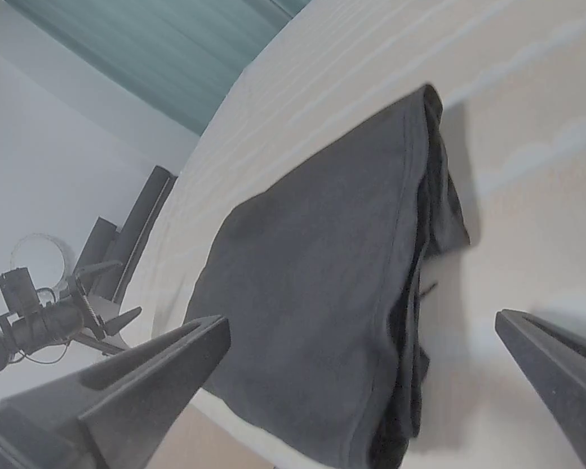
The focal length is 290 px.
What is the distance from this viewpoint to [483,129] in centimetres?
13.5

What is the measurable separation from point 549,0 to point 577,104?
10.8 centimetres

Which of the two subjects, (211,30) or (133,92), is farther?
(133,92)

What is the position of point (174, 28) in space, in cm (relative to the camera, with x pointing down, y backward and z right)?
(-137.5, -170.9, -90.6)

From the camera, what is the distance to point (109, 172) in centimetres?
242.2

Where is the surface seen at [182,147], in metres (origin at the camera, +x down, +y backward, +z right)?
(-0.778, -2.667, -1.069)

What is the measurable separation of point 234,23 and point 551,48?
2016 mm

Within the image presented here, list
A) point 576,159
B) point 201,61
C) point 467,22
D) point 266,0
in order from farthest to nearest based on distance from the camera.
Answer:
1. point 201,61
2. point 266,0
3. point 467,22
4. point 576,159

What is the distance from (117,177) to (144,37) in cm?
120.8

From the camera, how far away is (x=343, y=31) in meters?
0.419

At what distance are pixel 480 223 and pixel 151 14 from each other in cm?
238.6

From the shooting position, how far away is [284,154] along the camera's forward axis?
1.193 ft

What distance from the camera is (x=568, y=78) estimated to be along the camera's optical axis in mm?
94

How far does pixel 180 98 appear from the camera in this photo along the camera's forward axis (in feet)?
7.692

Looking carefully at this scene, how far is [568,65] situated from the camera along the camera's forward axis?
0.094 metres

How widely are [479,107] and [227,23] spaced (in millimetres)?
2022

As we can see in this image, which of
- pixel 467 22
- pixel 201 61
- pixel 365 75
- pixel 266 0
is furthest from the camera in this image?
pixel 201 61

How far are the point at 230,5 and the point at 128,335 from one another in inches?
71.09

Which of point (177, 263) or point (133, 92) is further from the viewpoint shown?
point (133, 92)

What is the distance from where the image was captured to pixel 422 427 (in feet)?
0.361

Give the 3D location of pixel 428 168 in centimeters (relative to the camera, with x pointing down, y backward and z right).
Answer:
(-3.1, -13.0, 6.6)

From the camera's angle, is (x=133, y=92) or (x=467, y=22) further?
(x=133, y=92)

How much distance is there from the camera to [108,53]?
2.015 m
